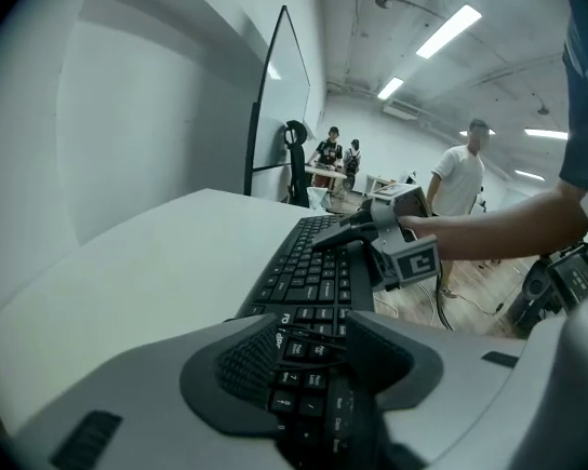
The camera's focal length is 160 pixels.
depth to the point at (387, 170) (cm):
416.2
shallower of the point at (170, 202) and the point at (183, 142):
point at (170, 202)
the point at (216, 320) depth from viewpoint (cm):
17.4
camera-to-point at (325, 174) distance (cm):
203.2
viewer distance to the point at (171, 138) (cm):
55.5
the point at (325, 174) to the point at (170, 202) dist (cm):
188.9
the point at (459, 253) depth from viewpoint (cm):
15.0
